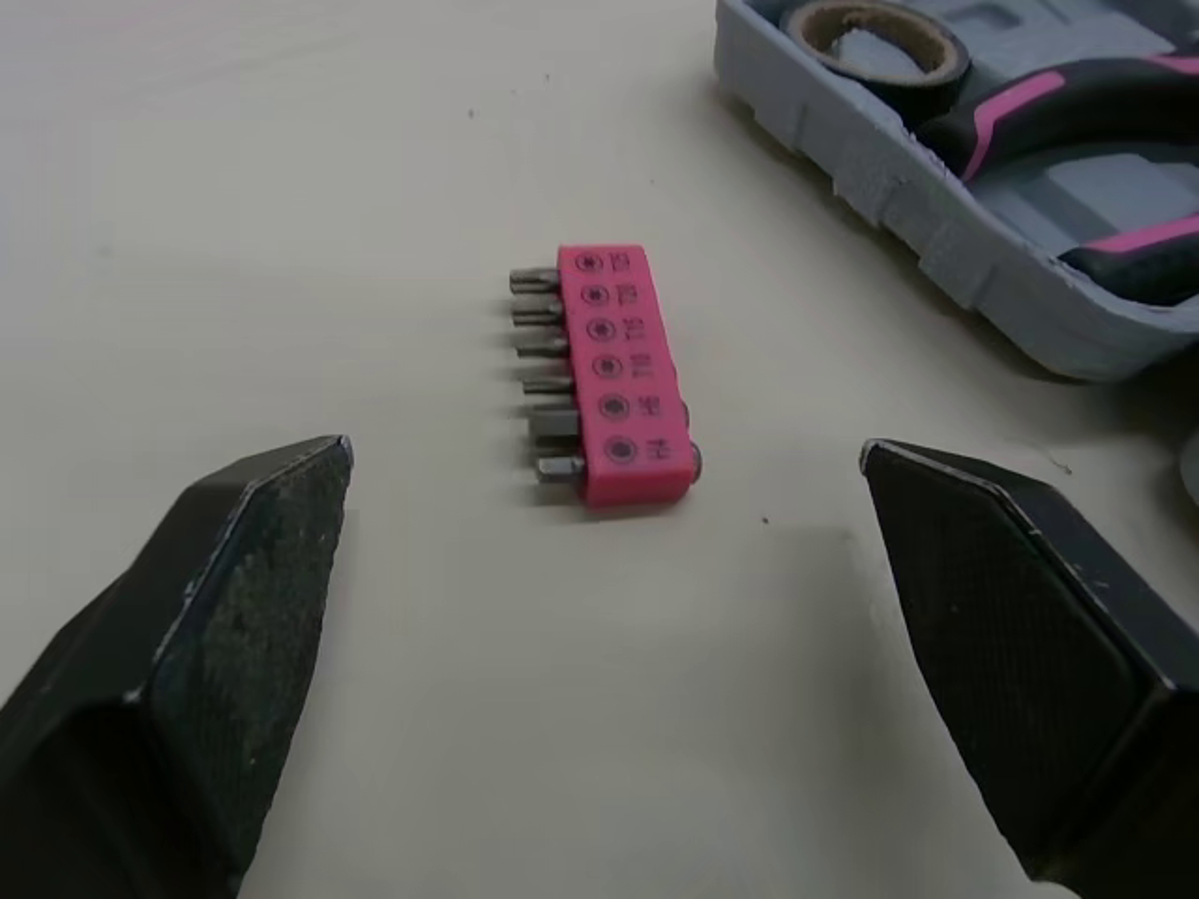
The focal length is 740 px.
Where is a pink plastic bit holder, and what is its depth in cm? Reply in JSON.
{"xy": [628, 366], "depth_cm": 11.0}
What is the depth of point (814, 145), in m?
0.14
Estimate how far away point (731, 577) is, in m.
0.10
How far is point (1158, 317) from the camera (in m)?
0.10
